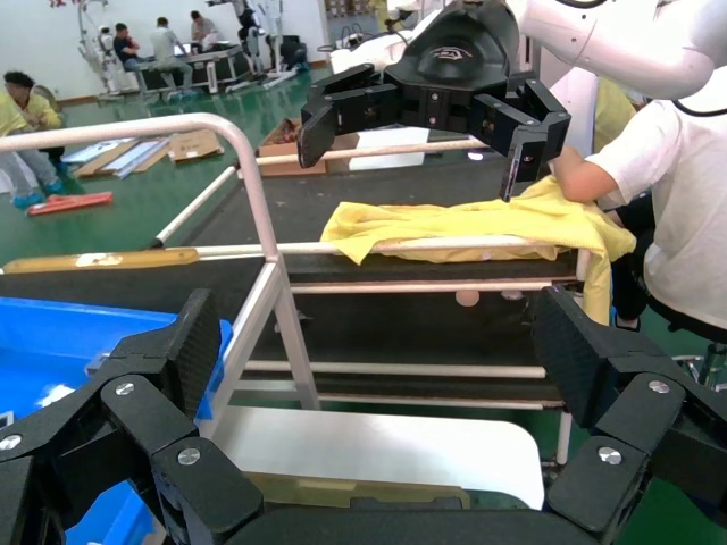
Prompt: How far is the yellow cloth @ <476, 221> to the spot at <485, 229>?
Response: About 0.04 m, straight-line.

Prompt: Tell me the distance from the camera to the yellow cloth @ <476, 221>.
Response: About 1.23 m from the camera.

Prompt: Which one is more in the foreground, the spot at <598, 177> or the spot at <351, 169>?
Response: The spot at <598, 177> is closer to the camera.

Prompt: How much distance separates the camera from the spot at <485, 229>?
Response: About 1.20 m from the camera.

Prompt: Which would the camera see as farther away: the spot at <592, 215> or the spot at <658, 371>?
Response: The spot at <592, 215> is more distant.

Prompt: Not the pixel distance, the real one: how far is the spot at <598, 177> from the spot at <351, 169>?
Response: Close to 0.86 m.

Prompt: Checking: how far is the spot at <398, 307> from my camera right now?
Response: Somewhere near 1.80 m.

